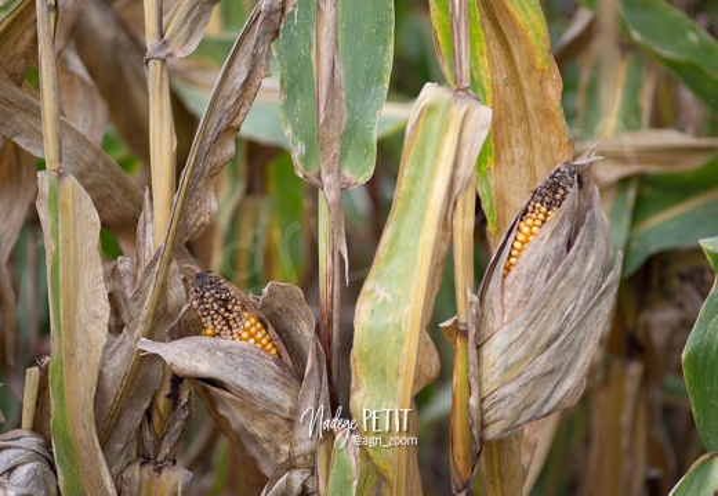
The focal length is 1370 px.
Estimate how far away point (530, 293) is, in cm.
101.9
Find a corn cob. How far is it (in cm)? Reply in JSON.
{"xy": [540, 210], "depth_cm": 102.2}
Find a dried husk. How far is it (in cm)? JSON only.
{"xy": [544, 314], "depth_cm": 101.5}
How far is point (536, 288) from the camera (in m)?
1.019
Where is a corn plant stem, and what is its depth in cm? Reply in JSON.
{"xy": [329, 299], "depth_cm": 104.3}
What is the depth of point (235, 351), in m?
1.028
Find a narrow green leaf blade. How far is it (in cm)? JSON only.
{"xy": [412, 261], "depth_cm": 100.9}
